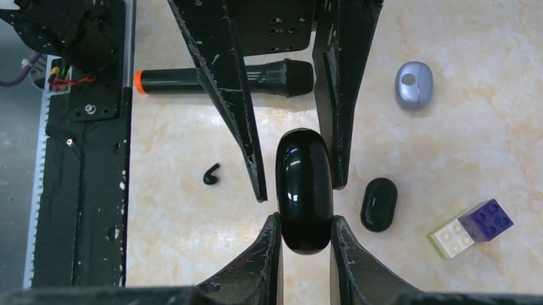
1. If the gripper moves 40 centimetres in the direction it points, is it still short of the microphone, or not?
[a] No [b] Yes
a
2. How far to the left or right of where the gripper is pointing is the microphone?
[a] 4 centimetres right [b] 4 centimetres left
b
